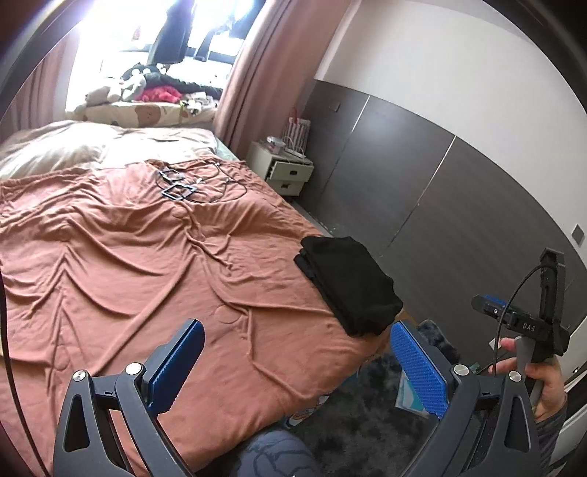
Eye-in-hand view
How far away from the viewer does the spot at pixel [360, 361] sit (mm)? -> roughly 506 mm
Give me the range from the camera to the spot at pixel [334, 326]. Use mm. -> roughly 542 mm
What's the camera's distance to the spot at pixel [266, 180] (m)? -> roughly 1.575 m
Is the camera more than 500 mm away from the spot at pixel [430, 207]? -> yes
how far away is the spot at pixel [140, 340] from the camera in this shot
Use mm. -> roughly 324 mm
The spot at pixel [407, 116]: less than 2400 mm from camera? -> yes
